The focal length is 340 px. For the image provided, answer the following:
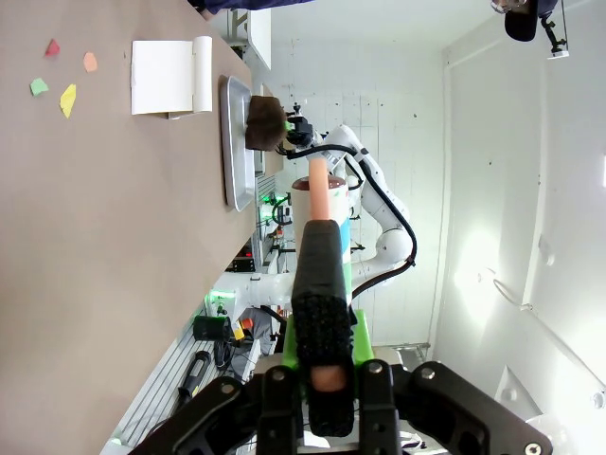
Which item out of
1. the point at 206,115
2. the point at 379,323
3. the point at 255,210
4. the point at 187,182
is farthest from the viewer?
the point at 379,323

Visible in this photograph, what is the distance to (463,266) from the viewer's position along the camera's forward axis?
3737 mm

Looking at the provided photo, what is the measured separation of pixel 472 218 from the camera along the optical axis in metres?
3.480

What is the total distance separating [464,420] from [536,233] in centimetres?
272.5

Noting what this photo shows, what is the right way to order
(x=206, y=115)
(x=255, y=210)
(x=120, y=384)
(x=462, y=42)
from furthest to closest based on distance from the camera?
(x=462, y=42), (x=255, y=210), (x=206, y=115), (x=120, y=384)

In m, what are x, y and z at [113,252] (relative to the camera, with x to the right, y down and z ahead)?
(-0.229, 0.008, 0.354)

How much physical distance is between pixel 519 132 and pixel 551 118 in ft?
1.587

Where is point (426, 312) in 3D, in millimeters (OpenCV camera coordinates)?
(1676, 959, 4650)

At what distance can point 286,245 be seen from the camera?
3087 mm

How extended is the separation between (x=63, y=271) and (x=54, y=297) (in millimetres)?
28

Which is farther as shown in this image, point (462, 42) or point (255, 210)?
point (462, 42)

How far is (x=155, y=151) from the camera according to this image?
1.507 feet

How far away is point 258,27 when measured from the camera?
1306mm

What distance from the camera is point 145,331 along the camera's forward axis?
16.76 inches

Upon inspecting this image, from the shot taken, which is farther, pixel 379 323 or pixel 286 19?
pixel 379 323

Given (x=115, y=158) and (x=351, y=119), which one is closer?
(x=115, y=158)

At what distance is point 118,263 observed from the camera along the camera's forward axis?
0.368 m

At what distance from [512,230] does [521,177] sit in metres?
0.471

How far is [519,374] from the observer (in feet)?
7.769

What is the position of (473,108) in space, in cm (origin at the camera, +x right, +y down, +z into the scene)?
(175.6, -146.3, 317.5)

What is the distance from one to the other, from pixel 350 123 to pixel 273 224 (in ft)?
7.343

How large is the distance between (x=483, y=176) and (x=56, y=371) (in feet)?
11.821

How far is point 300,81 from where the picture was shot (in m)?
4.070
